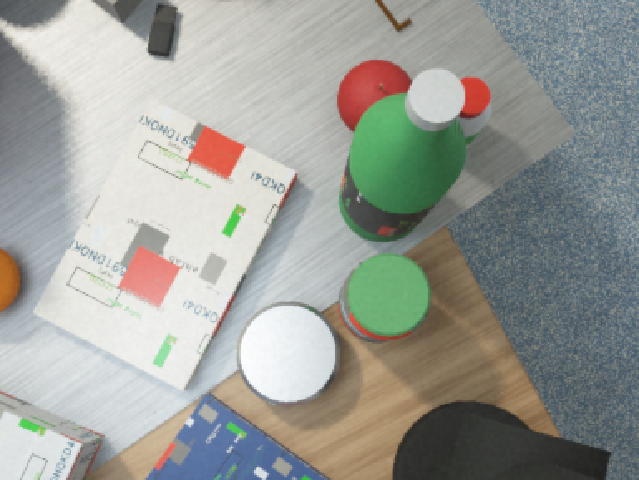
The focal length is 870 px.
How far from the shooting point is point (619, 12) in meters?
1.45

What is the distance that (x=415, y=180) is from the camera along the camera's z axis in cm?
55.1

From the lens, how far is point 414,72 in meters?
0.78

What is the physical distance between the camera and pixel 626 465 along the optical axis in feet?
4.42

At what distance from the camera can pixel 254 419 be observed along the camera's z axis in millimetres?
737

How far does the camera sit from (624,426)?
1.35m

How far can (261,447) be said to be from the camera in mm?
702
